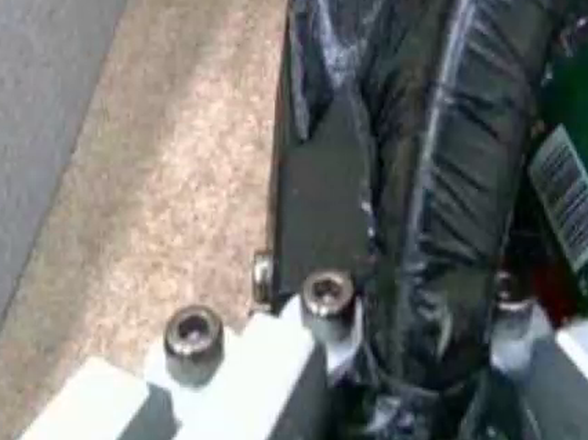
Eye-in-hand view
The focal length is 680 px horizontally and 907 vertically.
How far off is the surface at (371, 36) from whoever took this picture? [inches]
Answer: 4.9 inches
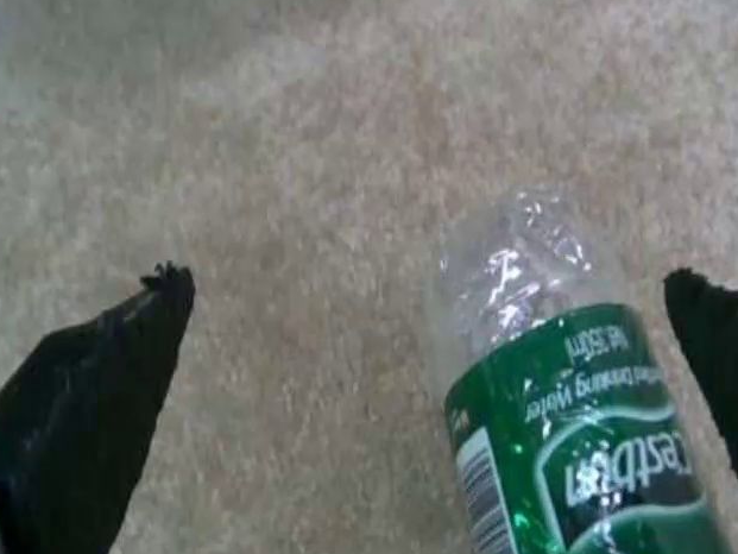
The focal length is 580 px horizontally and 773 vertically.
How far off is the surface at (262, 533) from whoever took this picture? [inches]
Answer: 7.4 inches
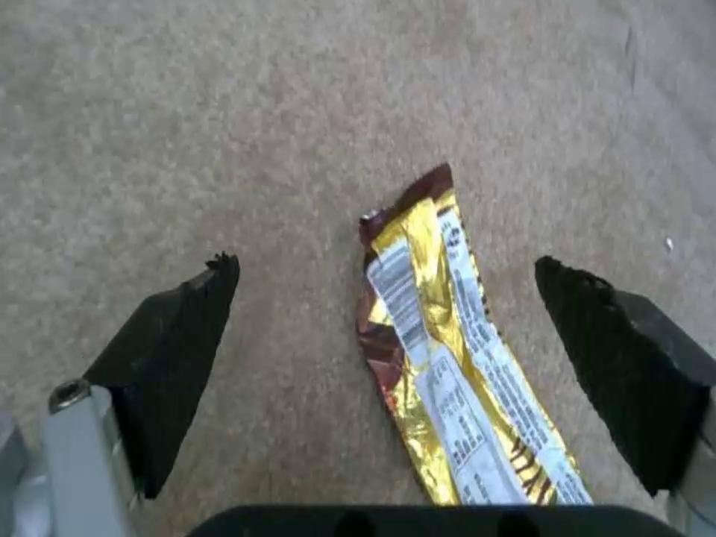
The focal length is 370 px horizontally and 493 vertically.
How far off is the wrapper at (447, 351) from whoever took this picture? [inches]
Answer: 6.8 inches
